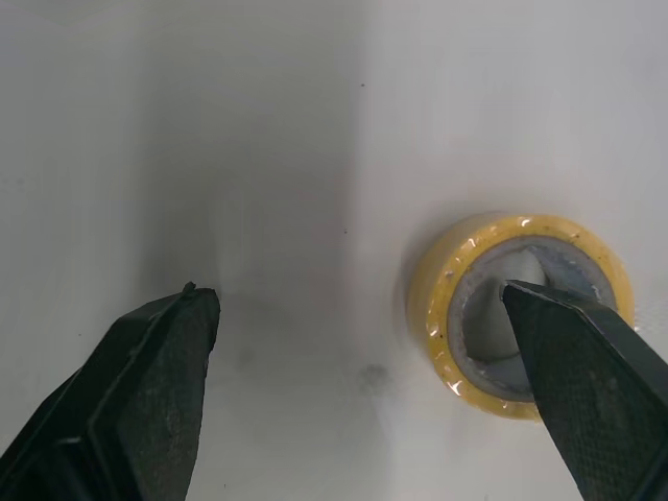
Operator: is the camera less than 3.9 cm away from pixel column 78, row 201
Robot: no
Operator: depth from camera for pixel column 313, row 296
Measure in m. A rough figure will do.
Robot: 0.10 m
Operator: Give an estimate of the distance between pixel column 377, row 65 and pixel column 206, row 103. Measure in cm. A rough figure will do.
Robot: 4 cm
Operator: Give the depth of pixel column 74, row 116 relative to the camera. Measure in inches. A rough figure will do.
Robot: 3 in
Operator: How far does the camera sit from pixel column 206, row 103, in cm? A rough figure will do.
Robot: 9 cm
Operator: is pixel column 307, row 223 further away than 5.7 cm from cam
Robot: yes
